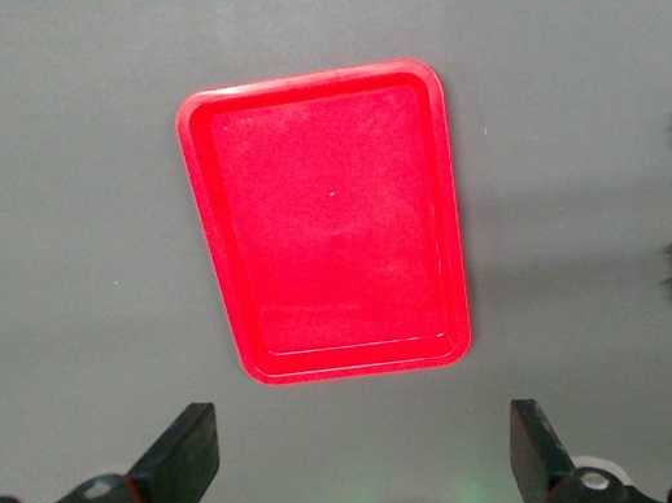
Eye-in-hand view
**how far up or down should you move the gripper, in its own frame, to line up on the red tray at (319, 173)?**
up by 10.5 cm

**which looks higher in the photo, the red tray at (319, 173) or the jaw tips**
the red tray at (319, 173)

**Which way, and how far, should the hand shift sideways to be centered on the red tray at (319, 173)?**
left by 7.2 cm

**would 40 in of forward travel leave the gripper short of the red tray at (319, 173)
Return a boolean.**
false

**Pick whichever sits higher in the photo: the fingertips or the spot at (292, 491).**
the fingertips

